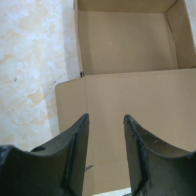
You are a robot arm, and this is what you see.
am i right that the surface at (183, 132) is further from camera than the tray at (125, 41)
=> Nope.
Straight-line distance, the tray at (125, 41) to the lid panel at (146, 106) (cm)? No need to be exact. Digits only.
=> 18
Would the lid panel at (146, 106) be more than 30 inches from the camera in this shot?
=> Nope.
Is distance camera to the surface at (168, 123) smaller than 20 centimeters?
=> Nope.
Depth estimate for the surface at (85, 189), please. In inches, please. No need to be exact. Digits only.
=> 13
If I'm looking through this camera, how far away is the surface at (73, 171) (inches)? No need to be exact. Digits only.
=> 3
